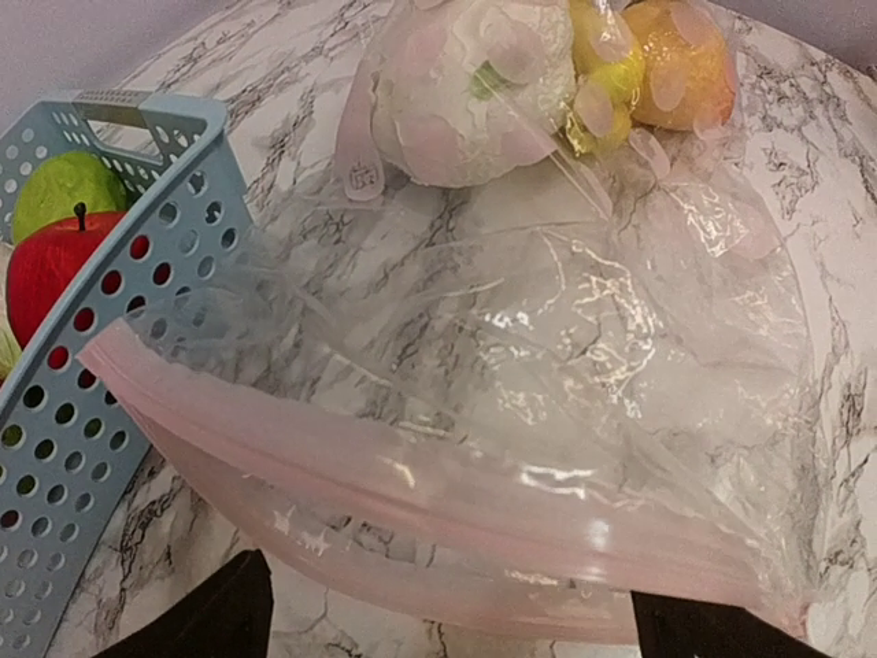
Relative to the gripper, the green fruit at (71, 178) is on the left.
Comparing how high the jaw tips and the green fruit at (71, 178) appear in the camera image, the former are lower.
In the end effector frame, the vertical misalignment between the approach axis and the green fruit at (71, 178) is 90 mm up.
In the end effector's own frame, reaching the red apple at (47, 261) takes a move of 143 mm left, 63 mm up and 57 mm forward.
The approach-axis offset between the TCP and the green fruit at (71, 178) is 122 mm.
